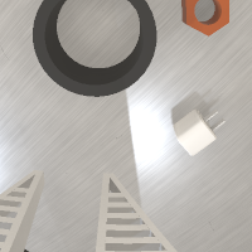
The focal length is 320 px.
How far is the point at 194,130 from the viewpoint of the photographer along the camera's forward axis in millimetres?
285

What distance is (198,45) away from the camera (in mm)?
283

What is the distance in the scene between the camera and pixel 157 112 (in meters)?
0.31

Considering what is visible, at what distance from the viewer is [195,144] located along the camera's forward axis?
29.0 cm

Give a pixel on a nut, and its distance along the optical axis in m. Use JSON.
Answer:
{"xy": [218, 10], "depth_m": 0.258}

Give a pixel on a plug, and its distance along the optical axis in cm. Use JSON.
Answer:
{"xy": [195, 131], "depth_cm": 28.5}

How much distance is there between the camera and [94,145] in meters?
0.33
